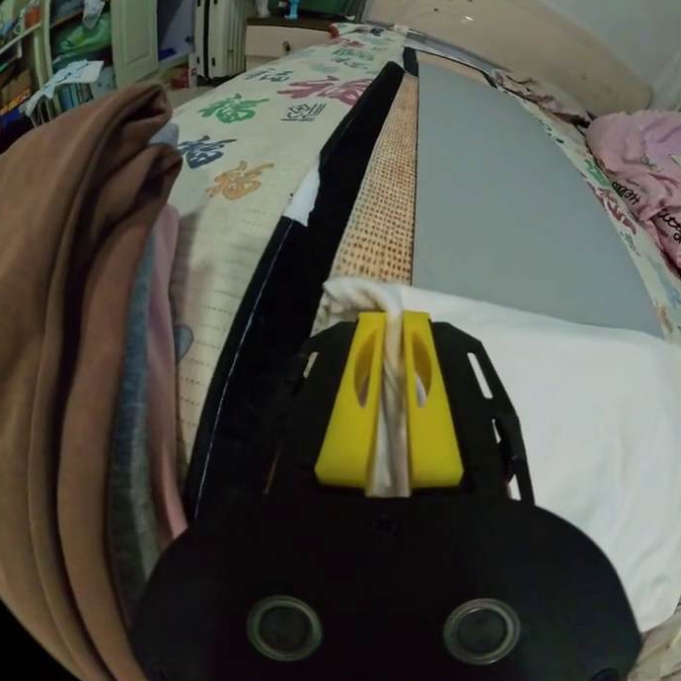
Where in the image can you see the patterned bedsheet?
=> (250, 150)
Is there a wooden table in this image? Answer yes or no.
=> no
What's the as-the-crow-flies distance from the point at (447, 103) to the point at (460, 184)?
=> Just about 19.1 in.
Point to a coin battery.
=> I can't answer that: there isn't a coin battery in the photo.
How far does the grey board at (506, 198) lie from the point of view of this shot?
=> It's about 14.5 in away.
